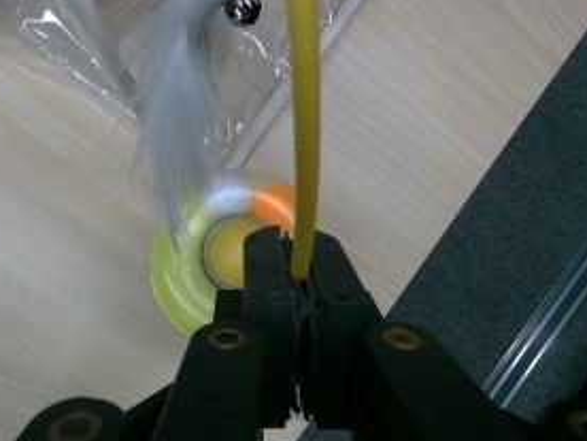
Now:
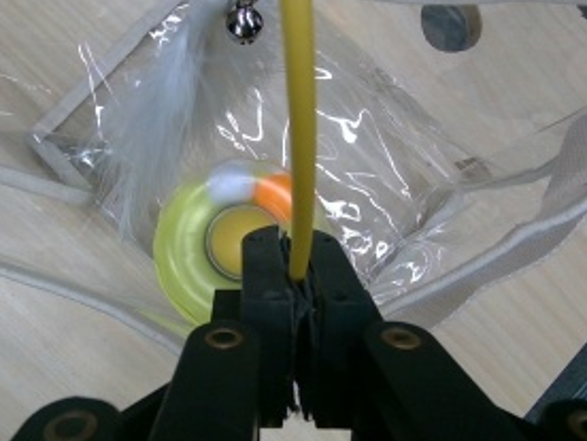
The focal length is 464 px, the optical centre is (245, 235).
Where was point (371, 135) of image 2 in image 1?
out of view
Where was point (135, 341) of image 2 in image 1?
[56, 156]
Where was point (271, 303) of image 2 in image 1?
on the gripper
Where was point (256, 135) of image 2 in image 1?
out of view
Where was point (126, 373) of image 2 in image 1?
[52, 189]
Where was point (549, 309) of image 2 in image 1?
[479, 92]
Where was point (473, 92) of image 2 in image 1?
out of view
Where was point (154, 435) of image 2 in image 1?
on the gripper
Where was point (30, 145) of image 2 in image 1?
out of view
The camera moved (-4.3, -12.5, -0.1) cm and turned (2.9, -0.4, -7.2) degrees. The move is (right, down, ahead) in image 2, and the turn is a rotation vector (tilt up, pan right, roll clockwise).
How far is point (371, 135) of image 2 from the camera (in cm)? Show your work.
Match in image 1: out of view, so can't triangulate
Estimated depth ≈ 33.3 cm
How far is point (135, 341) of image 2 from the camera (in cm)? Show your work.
Match in image 1: (56, 156)
Lens distortion: small
Corrected for the turn = (56, 156) rotated by (-2.9, 0.4, 7.2) degrees = (71, 158)
Parallax in y = 158 − 341 = -183 px
Pixels from centre = 158 − 235 = -77 px
Depth = (focal length × move down − pixels from centre × move ahead) ÷ parallax = (464 × (-12.5) − (-77) × (-0.1)) ÷ (-183) = (-5800 − 7.7) ÷ (-183) = -5807.7 ÷ (-183) = 31.7 cm
